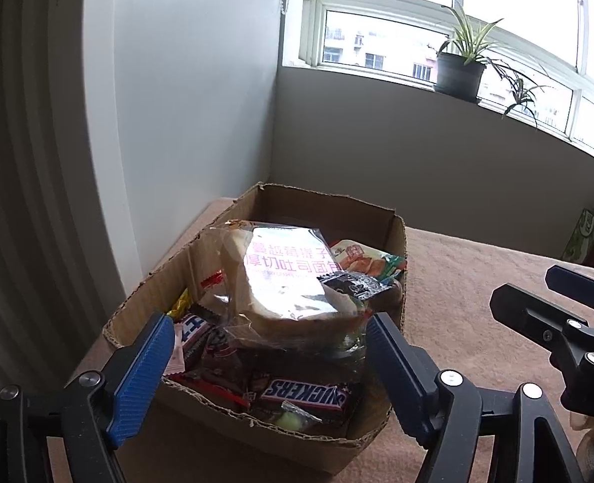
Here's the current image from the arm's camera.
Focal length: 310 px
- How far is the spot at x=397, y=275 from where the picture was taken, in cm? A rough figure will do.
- roughly 23 centimeters
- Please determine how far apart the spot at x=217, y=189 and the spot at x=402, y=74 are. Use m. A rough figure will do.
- roughly 1.31 meters
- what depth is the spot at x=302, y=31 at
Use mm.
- roughly 1194 millimeters
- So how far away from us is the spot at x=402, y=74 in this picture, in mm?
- roughly 1317 millimeters
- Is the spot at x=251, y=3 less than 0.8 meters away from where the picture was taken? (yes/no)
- yes
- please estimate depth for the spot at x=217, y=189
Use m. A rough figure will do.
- roughly 0.48 meters
